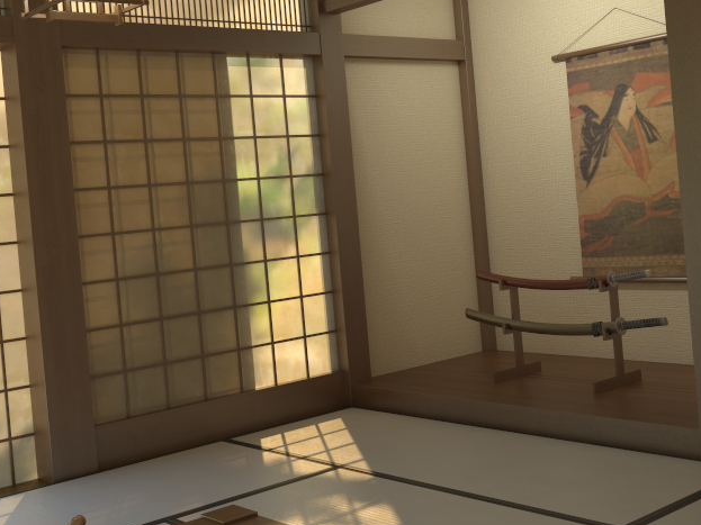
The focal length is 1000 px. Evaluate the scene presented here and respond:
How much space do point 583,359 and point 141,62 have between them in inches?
135

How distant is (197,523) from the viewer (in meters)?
3.08

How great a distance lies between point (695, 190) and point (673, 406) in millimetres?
1214

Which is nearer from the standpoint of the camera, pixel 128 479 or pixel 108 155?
pixel 128 479

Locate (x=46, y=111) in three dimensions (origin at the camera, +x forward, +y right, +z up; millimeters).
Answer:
(4961, -1549, 768)

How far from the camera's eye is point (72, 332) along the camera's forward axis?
5056mm

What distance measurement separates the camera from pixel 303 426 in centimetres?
586

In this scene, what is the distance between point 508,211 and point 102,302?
3.09m

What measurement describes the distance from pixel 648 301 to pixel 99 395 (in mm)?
3402

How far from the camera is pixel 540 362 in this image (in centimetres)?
637

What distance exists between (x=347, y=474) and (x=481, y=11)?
3.73 metres

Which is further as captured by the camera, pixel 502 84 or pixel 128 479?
pixel 502 84

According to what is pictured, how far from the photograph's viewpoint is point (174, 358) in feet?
18.3

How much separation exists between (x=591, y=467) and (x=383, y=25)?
336 cm

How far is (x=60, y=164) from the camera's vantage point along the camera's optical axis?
501 centimetres

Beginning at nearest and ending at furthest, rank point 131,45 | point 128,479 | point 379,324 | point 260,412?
point 128,479
point 131,45
point 260,412
point 379,324

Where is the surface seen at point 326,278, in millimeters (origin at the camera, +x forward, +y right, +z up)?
(6352, -153, -99)

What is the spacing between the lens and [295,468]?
495 cm

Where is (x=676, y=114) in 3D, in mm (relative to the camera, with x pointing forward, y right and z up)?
(4541, 1446, 664)

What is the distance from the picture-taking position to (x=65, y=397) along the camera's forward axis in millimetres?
5031

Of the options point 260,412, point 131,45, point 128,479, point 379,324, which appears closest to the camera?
point 128,479

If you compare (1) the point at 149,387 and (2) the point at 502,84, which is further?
(2) the point at 502,84

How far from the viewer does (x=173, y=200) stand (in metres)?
5.58
